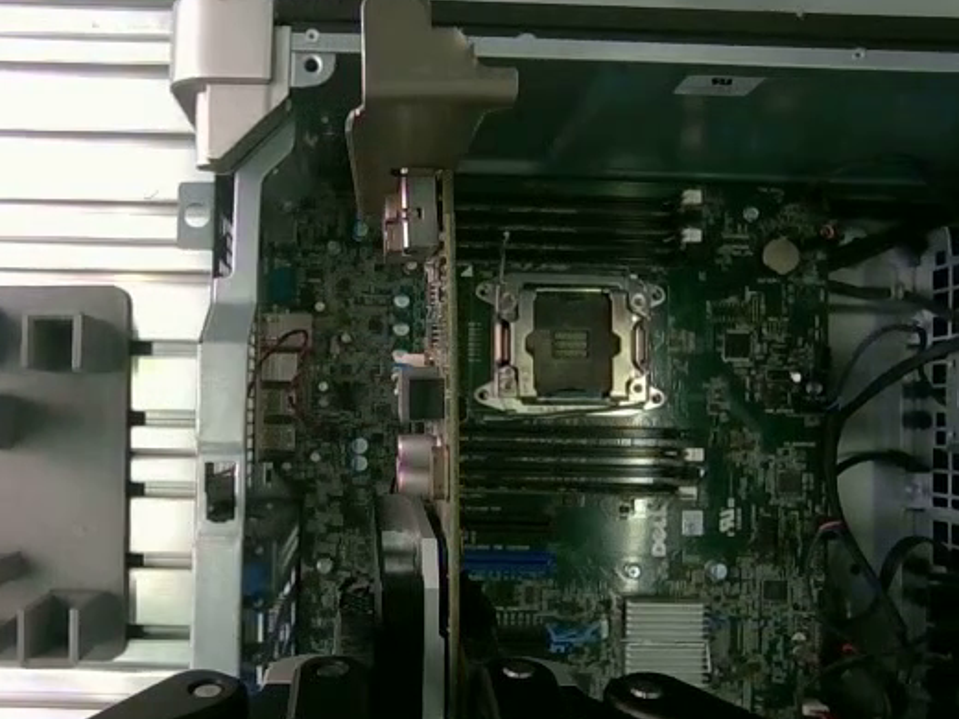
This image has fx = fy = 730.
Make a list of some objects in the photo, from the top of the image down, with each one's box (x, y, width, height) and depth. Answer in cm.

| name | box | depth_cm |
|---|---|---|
| black RAM slot | [456, 199, 219, 28] | 39.1 |
| black RAM slot | [456, 212, 221, 31] | 39.1 |
| black cable | [828, 214, 120, 59] | 40.8 |
| blue plastic part | [267, 265, 32, 41] | 38.5 |
| silver CPU socket | [474, 275, 192, 140] | 38.9 |
| black RAM slot | [461, 418, 234, 34] | 38.8 |
| black cable | [835, 450, 94, 24] | 40.3 |
| black RAM slot | [461, 450, 238, 27] | 38.8 |
| black RAM slot | [461, 466, 229, 28] | 38.8 |
| black cable | [880, 535, 51, 57] | 37.2 |
| blue plastic part | [463, 548, 94, 31] | 38.7 |
| blue plastic part | [242, 560, 27, 37] | 27.4 |
| silver heatsink | [623, 597, 87, 89] | 38.3 |
| blue plastic part | [546, 621, 55, 33] | 37.3 |

